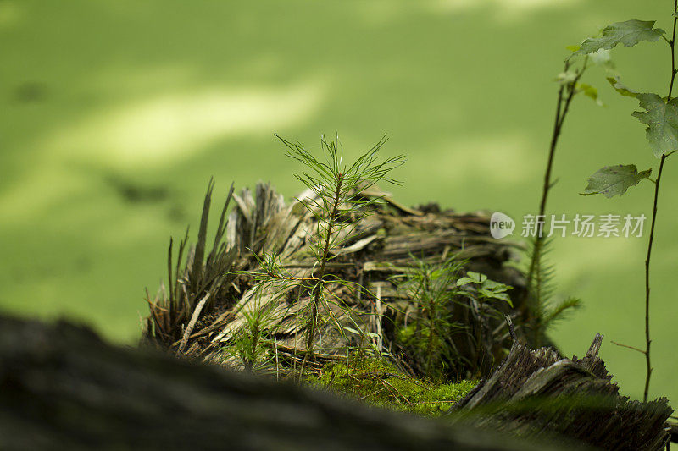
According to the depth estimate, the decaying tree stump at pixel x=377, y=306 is 70.0 centimeters from the camera.
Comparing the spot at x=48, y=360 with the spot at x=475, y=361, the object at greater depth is the spot at x=475, y=361.
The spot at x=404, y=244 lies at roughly 80.6 centimeters from the camera.
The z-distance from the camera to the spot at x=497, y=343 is 70.7 centimeters.
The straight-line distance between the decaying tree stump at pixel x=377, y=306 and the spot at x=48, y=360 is 42.2 centimeters.
